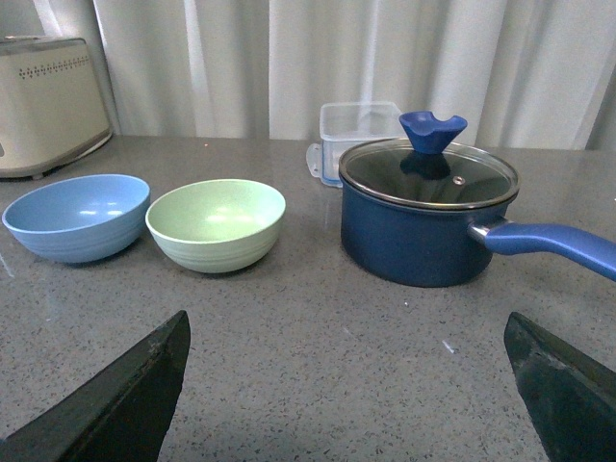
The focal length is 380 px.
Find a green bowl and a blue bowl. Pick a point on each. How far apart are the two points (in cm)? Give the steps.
Green bowl: pixel (215, 225), depth: about 42.5 cm
Blue bowl: pixel (75, 217), depth: about 43.1 cm
Offset across the image: about 16.1 cm
Depth offset = 43.1 - 42.5 = 0.6 cm
Distance = sqrt(offset across the image^2 + depth offset^2) = sqrt(16.1^2 + 0.6^2) = 16.1 cm
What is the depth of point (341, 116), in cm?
71.4
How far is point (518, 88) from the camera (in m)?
0.68
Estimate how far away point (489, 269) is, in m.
0.38
